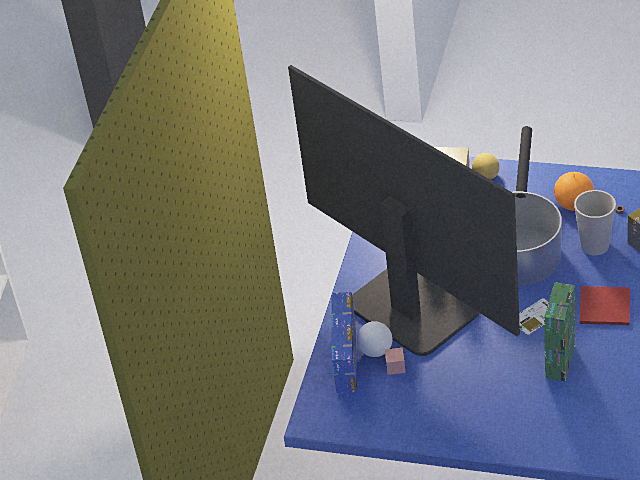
The photo places the card at (533, 316) at a depth of 3.30 meters.
distance from the box at (559, 331) to the monitor at (410, 219) is roughly 0.33 meters
The distance between the lens and the block at (395, 361) is 3.21 meters.
The segment joining the block at (395, 361) and the card at (533, 316) has a length of 0.29 meters.
By my estimate, the box at (559, 331) is 3.09 meters from the camera.
Of point (20, 89) and point (396, 362), the one sitting further away is point (20, 89).
Along the camera's viewing axis, the monitor at (410, 219) is 3.15 meters out.
The vector from point (511, 277) to point (349, 170) has a length of 0.40 meters.
